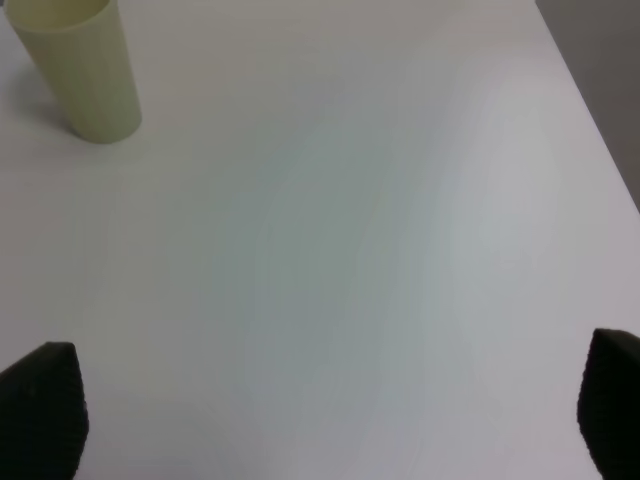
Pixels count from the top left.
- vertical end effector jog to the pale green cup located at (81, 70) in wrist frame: up 0.027 m
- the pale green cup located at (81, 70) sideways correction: left 0.134 m
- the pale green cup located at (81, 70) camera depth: 0.357 m
